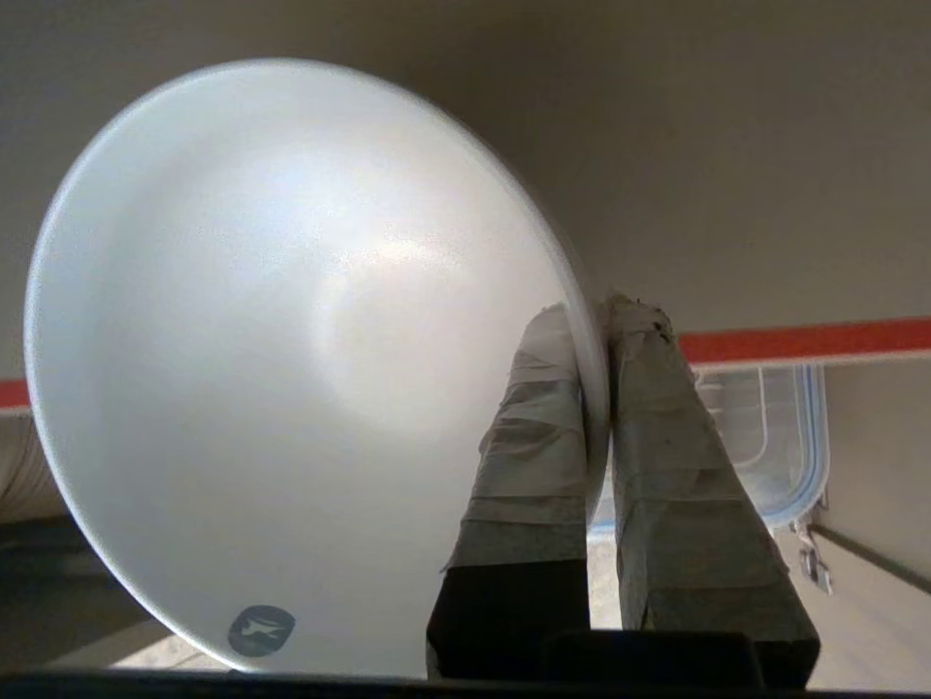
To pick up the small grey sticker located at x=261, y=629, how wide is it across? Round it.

0.01m

